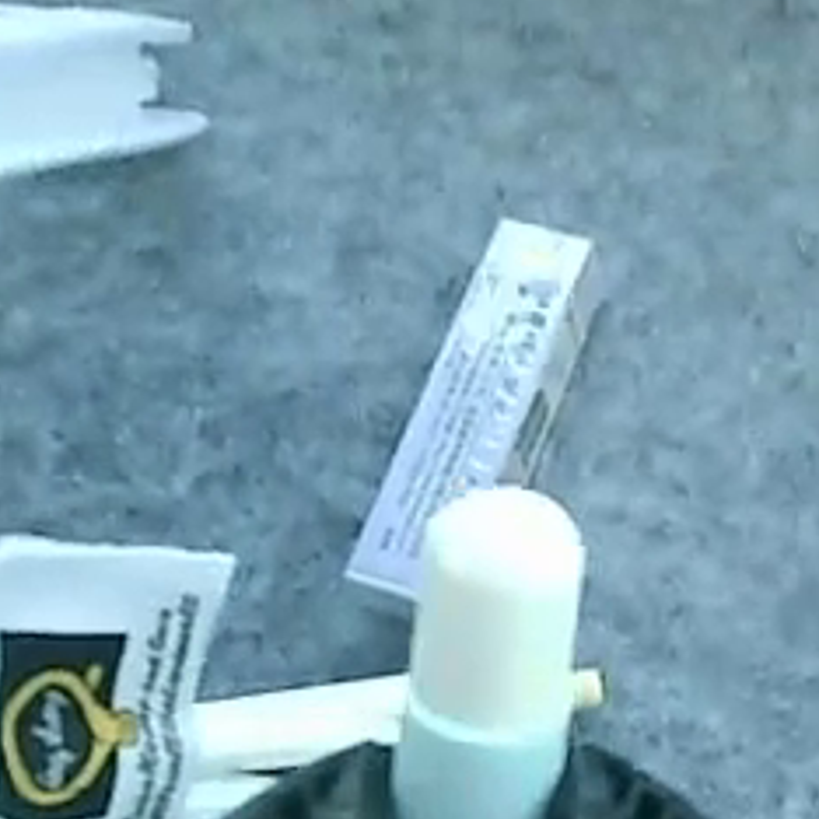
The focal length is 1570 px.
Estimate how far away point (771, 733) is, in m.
0.221
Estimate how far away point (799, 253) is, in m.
0.247
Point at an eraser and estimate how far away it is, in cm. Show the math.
Pixel: (502, 376)
Edge pixels: (404, 604), (566, 235)
Size in the image = √((566 − 404)² + (604 − 235)²) = 403 px
True size ≈ 6.0 cm
Depth = focal length × true size / size in the image = 1570 × 6.0 / 403 = 23.4 cm
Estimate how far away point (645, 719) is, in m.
0.223
